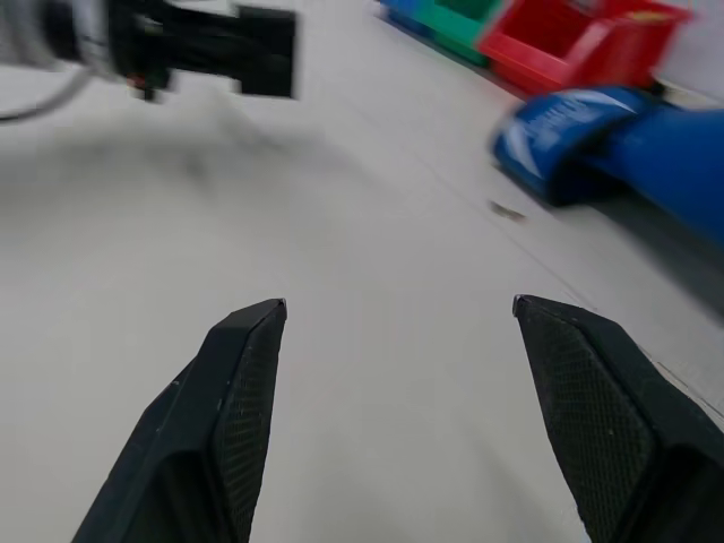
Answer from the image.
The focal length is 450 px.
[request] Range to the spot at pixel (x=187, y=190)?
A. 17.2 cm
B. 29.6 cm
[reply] B
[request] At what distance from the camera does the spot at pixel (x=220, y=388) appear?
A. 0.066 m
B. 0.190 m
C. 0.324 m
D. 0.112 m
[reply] A
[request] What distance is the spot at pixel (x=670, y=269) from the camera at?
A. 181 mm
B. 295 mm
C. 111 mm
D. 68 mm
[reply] B
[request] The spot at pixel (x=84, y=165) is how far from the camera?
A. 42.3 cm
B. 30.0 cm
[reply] B
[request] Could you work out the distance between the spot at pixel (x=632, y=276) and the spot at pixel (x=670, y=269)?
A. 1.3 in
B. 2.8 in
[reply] A
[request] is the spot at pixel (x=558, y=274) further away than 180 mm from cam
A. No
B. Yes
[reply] B
